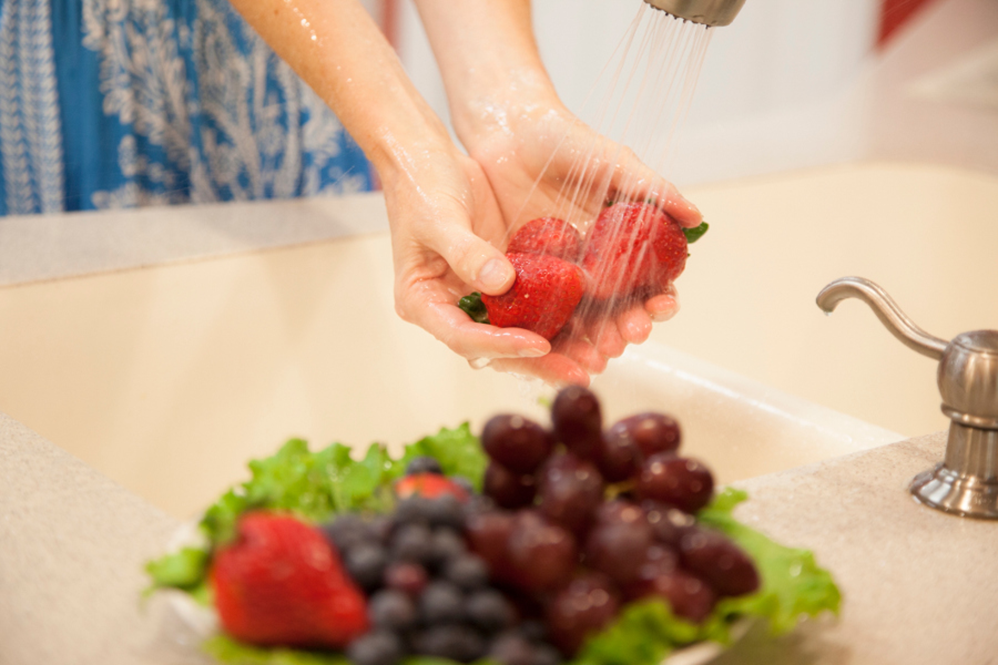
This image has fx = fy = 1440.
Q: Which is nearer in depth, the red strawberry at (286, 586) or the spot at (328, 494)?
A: the red strawberry at (286, 586)
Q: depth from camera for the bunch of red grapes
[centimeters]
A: 47.8 cm
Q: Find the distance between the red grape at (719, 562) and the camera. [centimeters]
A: 47.5 cm
